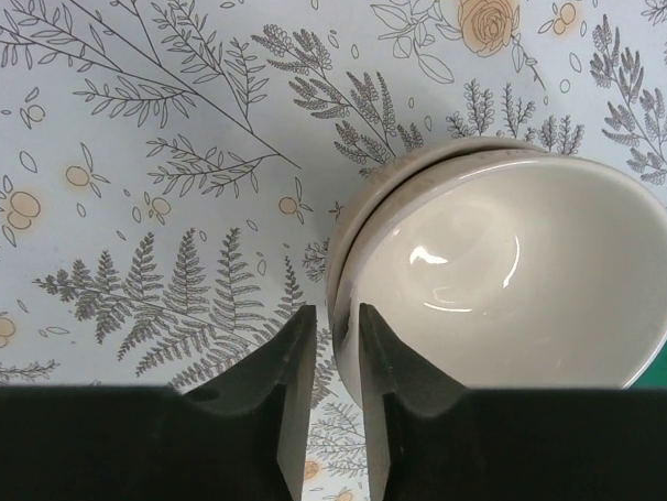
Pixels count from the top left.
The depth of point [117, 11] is 160 mm.
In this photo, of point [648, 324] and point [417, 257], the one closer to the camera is point [648, 324].
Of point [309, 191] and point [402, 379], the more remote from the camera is point [309, 191].
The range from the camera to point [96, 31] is 161 mm.
